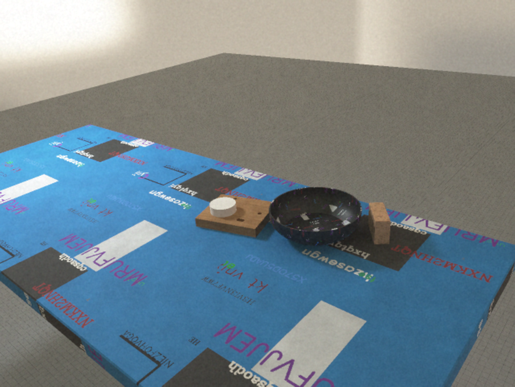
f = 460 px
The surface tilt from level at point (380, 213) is 0 degrees.
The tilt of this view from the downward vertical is 63 degrees.
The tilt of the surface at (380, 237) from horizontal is 90 degrees.
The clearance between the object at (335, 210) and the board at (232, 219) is 1.7 cm.
